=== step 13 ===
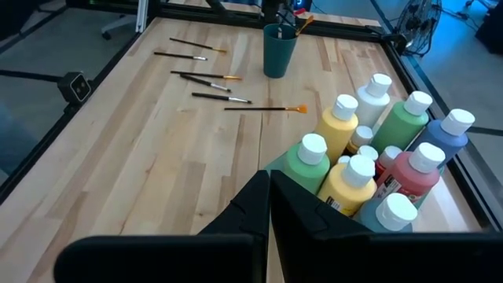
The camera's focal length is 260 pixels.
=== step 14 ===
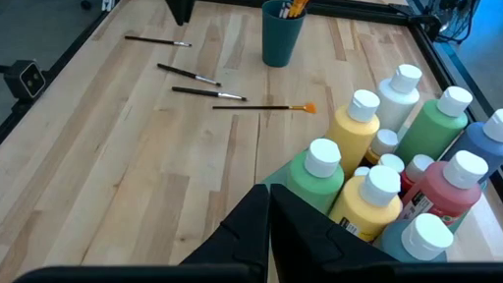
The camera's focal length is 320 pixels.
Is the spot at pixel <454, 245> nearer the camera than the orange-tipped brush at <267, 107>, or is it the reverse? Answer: spot at pixel <454, 245>
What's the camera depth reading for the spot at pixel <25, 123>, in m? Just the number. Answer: 0.47
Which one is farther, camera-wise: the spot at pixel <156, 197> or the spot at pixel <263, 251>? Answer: spot at pixel <156, 197>
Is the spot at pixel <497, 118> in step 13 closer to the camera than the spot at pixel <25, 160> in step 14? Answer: no
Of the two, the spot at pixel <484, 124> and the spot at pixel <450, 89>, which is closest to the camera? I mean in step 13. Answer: spot at pixel <484, 124>
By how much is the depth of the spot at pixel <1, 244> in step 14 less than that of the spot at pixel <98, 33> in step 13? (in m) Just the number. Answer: 1.98
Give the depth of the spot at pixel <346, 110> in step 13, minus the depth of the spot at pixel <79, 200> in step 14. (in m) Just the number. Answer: -0.08
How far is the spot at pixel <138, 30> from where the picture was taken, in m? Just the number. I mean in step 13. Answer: 0.73
